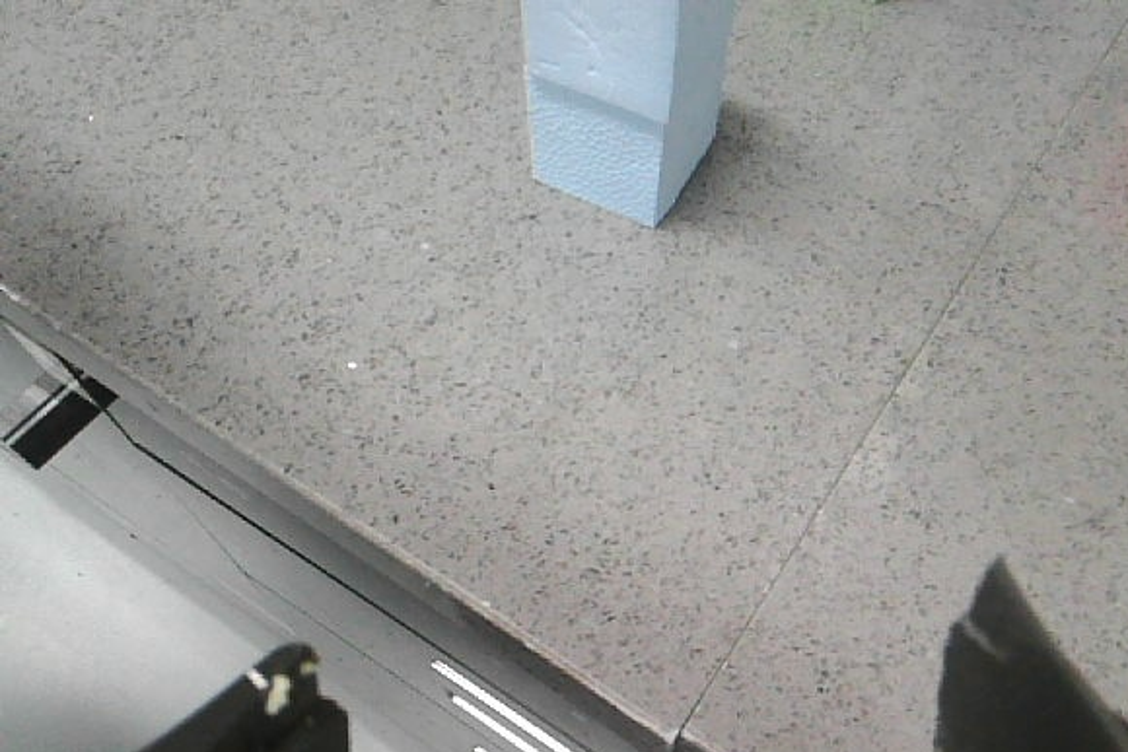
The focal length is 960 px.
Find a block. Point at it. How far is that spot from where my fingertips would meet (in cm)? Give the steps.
Where the fingertips would meet: at (641, 706), depth ≈ 11.7 cm
Block: at (625, 76), depth ≈ 34.2 cm
Ahead = object depth - fingertip depth = 34.2 - 11.7 = 22.5 cm
Right of the fingertips ≈ 0.0 cm
Down from the fingertips ≈ -16.2 cm
Distance = √(ahead² + right² + down²) = √(22.5² + 0.0² + (-16.2)²) = 27.7 cm
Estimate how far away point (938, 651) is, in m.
0.318
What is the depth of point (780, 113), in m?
0.439
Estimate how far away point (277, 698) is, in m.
0.098
